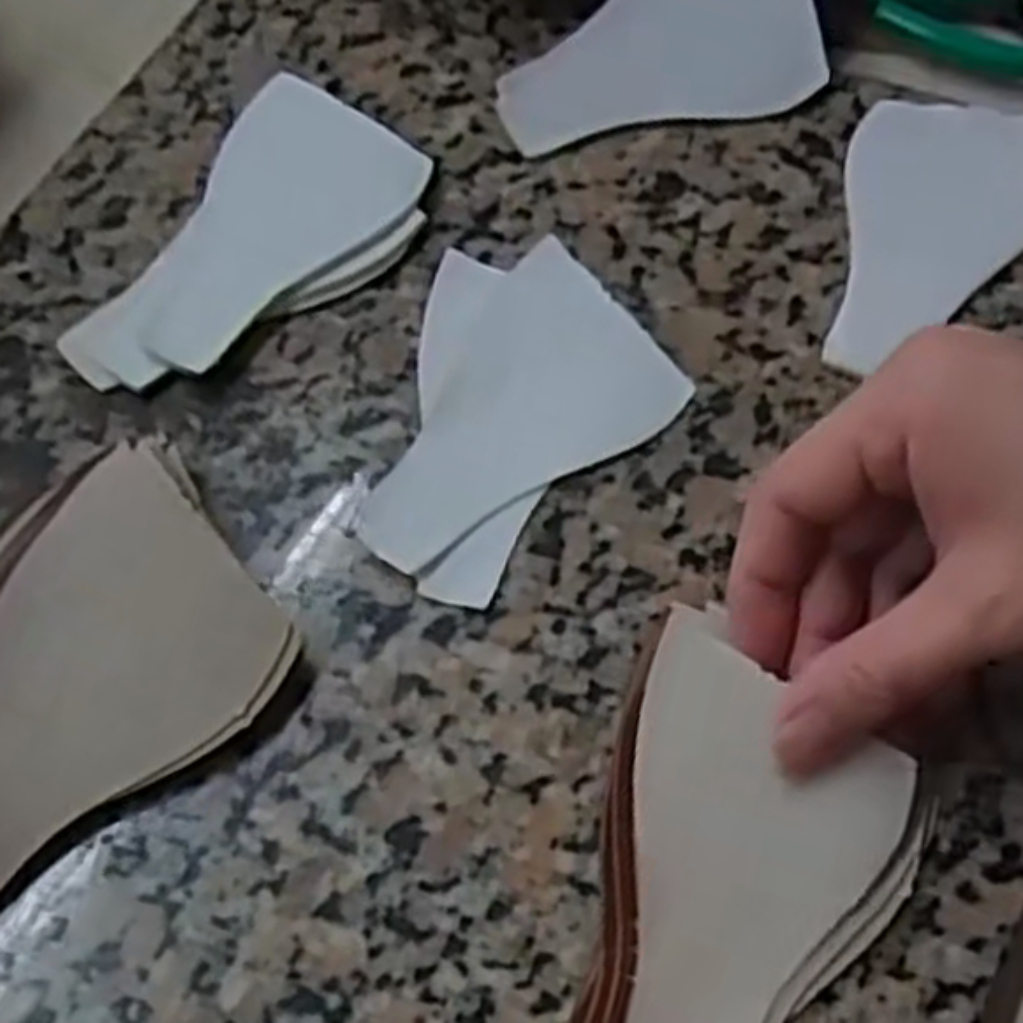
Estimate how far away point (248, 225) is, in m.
0.378
